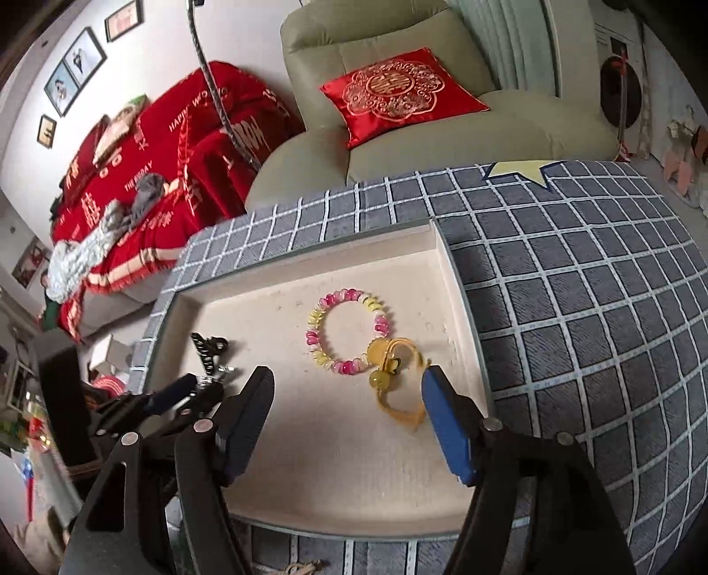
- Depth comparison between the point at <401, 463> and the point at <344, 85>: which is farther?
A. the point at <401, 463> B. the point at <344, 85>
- B.
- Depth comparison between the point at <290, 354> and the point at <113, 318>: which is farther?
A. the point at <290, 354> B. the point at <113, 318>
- B.
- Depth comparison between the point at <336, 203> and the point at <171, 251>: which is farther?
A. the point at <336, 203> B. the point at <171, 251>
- B.
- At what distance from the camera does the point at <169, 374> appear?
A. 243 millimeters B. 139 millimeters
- A.
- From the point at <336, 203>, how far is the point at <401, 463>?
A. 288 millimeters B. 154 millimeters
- A.
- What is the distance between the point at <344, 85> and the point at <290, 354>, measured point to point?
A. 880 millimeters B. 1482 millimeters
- A.
